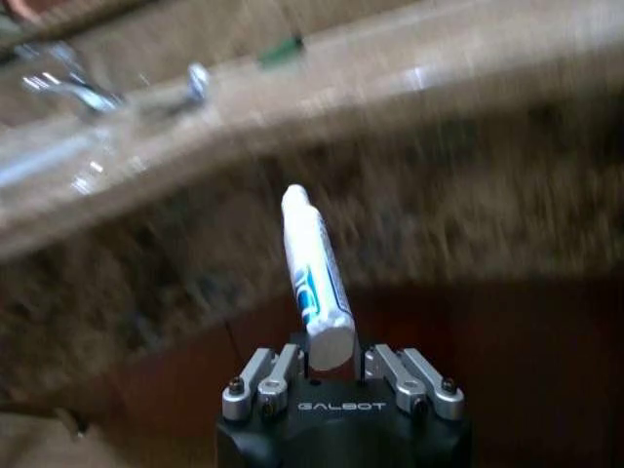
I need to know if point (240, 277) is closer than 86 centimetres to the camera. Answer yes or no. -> yes
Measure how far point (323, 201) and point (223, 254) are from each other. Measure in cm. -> 13.7 centimetres
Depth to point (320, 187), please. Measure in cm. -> 38.2 centimetres
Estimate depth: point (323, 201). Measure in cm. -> 38.7 centimetres
